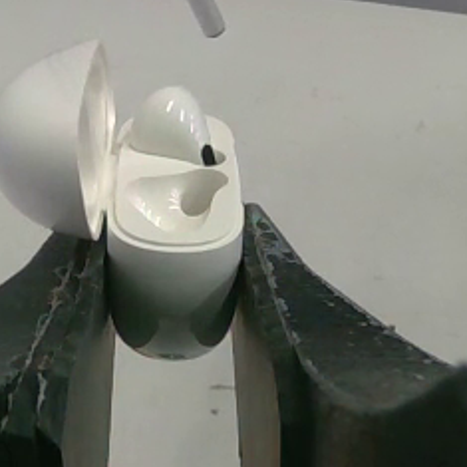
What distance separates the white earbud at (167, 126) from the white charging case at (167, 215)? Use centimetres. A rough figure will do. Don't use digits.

two centimetres

